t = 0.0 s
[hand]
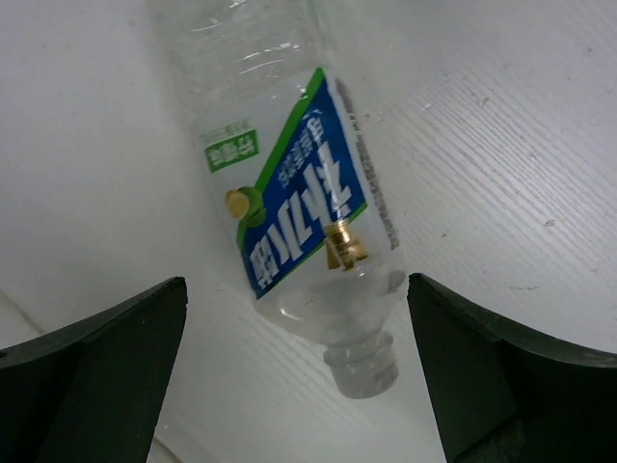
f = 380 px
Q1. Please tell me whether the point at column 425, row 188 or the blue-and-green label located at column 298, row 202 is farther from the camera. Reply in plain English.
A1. The farther one is the point at column 425, row 188.

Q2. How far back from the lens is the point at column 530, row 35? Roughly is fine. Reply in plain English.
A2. Roughly 0.17 m from the viewpoint.

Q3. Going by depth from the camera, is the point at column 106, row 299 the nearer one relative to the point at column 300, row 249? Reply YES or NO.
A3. NO

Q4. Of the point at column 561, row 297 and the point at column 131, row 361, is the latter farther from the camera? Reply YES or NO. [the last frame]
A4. NO

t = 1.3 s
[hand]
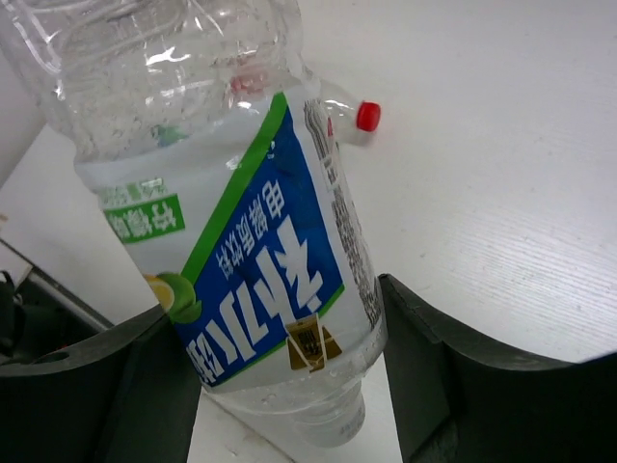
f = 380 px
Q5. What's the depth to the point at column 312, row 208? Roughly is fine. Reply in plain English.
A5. Close to 0.09 m.

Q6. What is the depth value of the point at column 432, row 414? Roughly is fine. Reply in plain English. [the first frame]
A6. Looks like 0.20 m.

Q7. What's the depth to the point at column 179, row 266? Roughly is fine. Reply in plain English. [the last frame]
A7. The depth is 0.09 m.

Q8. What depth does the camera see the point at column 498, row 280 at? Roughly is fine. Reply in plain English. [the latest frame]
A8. 0.36 m from the camera.

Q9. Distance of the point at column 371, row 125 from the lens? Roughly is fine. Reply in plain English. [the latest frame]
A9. 0.42 m, roughly.

